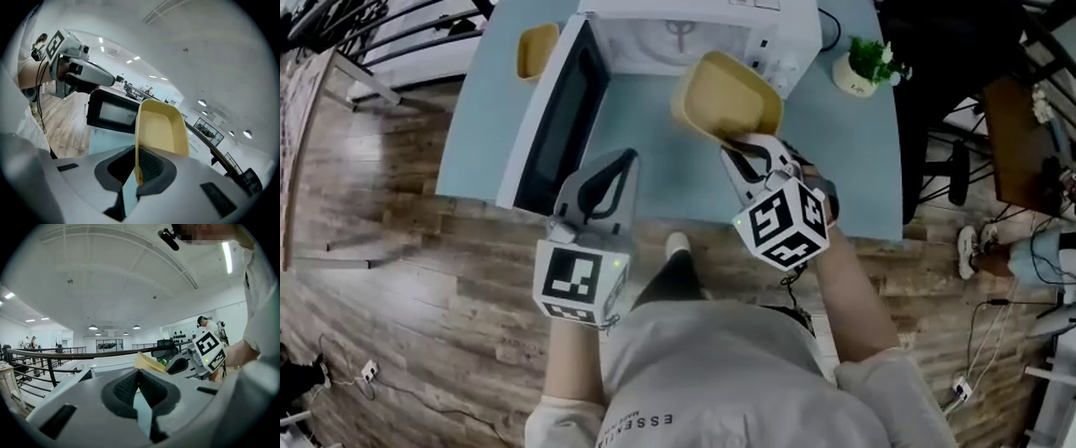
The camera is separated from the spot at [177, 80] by two thousand nine hundred ninety-six millimetres.
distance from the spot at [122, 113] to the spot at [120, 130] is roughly one hundred forty-one millimetres
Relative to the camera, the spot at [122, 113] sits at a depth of three hundred eighty-two millimetres.
